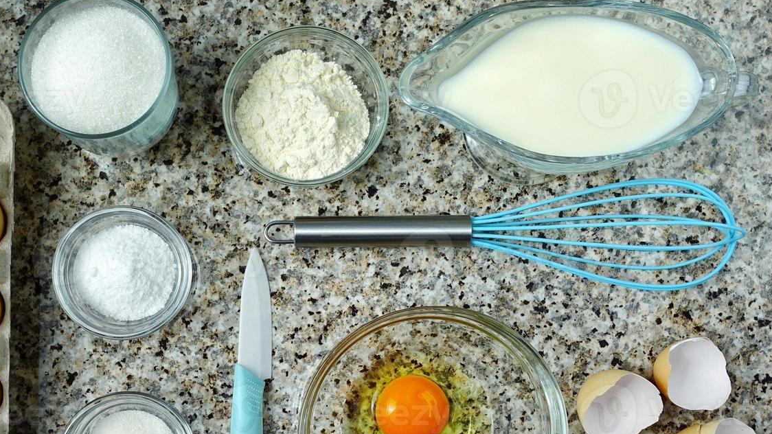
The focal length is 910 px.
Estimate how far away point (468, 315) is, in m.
0.509
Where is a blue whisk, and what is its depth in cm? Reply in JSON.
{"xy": [562, 227], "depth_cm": 52.4}
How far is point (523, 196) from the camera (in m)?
0.534
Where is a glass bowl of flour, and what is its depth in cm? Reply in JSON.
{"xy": [305, 106], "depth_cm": 49.7}
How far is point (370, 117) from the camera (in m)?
0.527
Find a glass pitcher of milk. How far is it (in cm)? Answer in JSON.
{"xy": [575, 84], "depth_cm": 48.6}
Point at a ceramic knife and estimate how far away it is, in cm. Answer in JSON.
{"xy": [250, 408], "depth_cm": 51.4}
